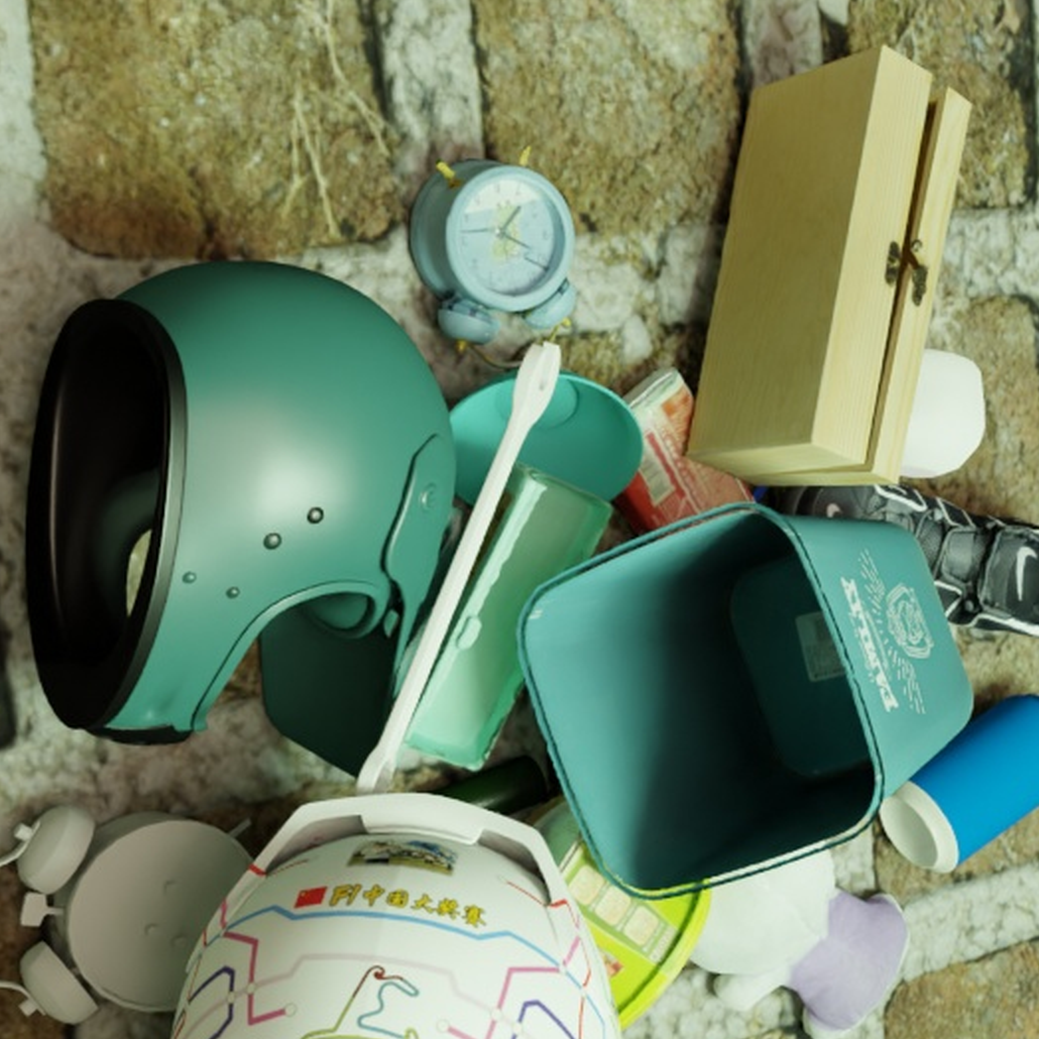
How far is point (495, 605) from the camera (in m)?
1.021
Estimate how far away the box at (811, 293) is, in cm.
113.0
